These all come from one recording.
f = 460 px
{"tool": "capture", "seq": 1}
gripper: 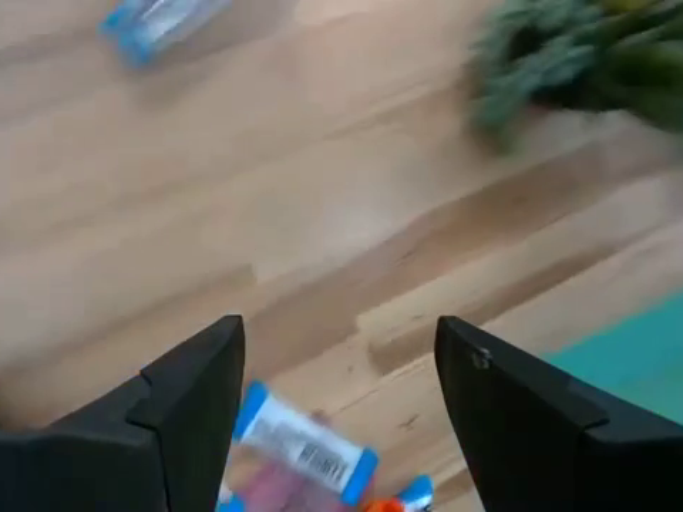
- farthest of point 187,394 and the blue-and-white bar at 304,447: blue-and-white bar at 304,447
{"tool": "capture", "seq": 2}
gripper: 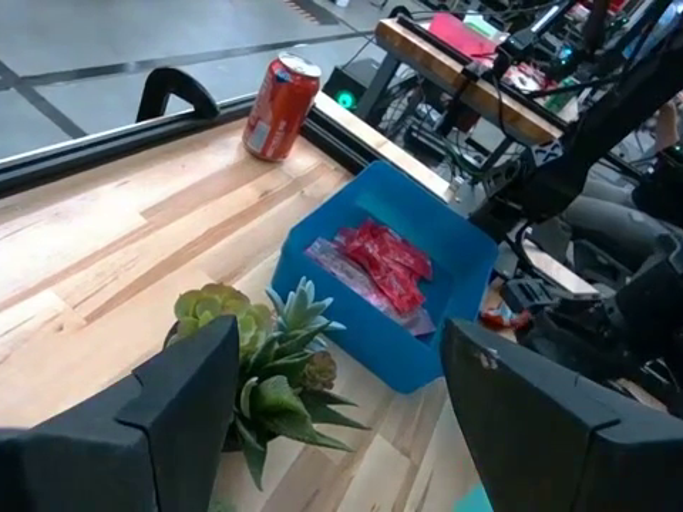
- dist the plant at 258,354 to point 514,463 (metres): 0.204
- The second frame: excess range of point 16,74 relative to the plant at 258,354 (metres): 1.572
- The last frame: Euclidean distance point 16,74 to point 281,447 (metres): 2.209
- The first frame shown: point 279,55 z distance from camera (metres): 0.272
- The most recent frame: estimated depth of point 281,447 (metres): 0.334
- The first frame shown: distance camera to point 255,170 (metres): 0.269
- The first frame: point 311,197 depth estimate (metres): 0.282
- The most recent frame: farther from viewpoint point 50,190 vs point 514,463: point 50,190
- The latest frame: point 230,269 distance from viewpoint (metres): 0.434
